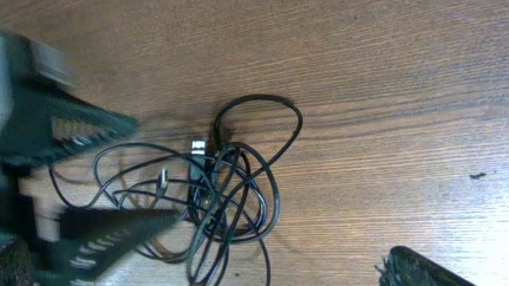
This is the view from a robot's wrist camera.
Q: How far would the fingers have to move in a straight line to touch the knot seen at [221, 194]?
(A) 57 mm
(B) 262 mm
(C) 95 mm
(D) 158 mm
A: (B)
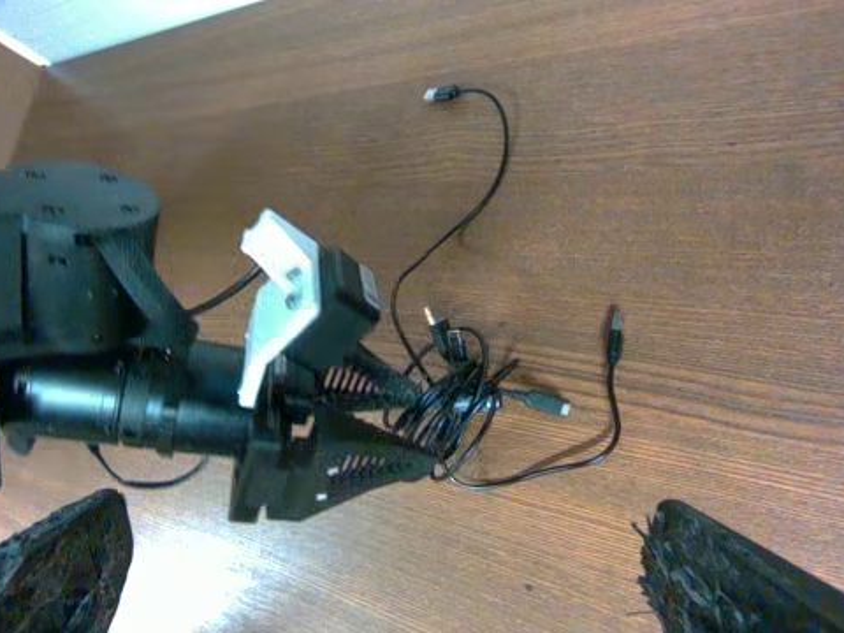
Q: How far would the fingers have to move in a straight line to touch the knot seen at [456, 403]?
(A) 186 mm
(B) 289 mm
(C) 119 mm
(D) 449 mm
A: (B)
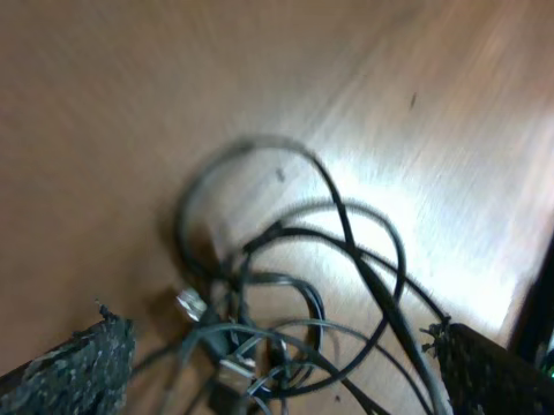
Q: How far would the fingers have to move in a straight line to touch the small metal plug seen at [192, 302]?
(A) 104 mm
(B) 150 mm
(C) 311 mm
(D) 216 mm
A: (A)
